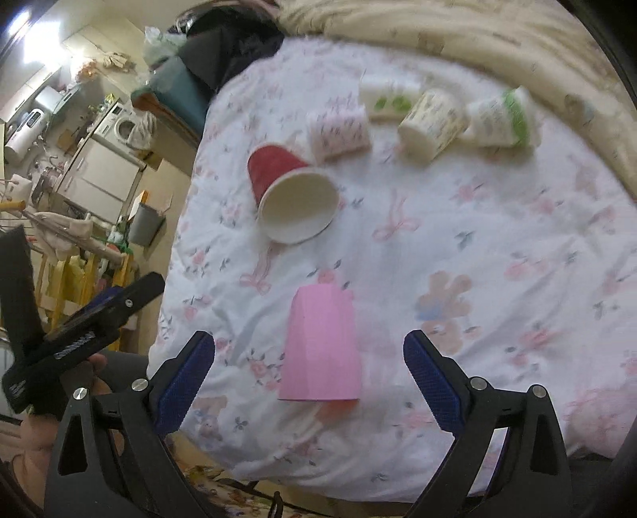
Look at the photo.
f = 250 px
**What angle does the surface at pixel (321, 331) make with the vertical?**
roughly 59°

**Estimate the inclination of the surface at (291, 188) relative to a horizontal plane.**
roughly 79°

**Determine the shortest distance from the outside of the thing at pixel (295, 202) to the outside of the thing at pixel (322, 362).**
roughly 71 mm

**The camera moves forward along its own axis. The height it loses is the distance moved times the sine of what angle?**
roughly 56°

